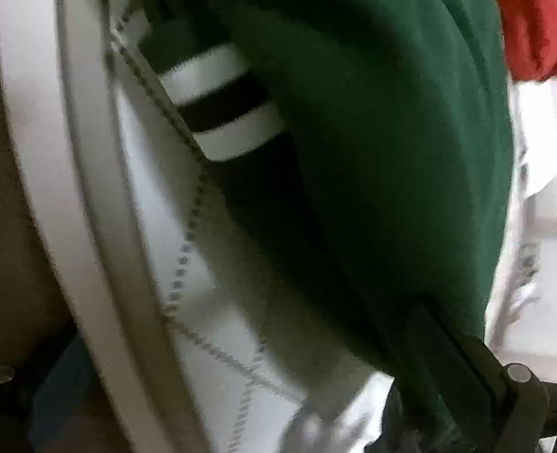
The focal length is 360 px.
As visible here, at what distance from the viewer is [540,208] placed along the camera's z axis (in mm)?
1608

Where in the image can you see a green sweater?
(345, 45)

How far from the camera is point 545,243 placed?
165.4 centimetres

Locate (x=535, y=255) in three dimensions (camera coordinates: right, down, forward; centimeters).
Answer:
(153.7, 20.8, 171.5)

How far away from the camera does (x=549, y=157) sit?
1.33m

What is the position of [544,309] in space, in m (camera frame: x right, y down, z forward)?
(1.696, 0.569, 1.753)

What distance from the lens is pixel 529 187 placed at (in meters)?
1.23

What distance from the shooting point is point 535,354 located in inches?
70.91

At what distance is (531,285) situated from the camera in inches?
69.95

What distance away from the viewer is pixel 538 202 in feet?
5.28

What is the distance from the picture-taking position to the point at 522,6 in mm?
787
